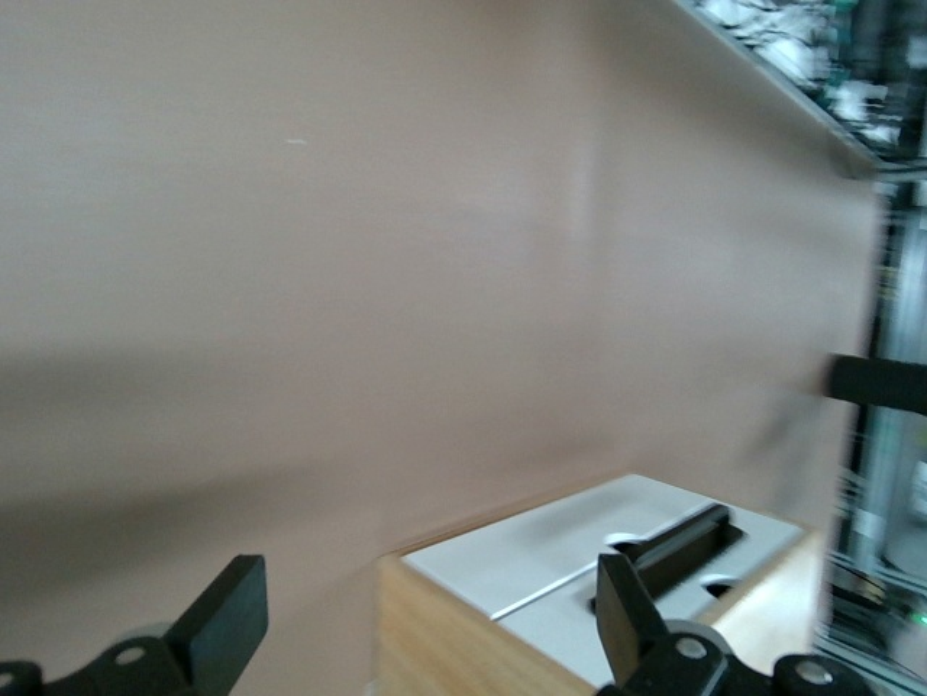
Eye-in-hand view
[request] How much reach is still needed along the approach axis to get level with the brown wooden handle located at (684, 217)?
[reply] This image doesn't seem to have a brown wooden handle in it.
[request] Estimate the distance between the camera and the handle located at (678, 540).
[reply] From the viewpoint of this photo, the handle located at (678, 540) is 16.8in away.
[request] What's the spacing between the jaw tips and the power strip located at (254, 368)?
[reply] I can't see the power strip here.
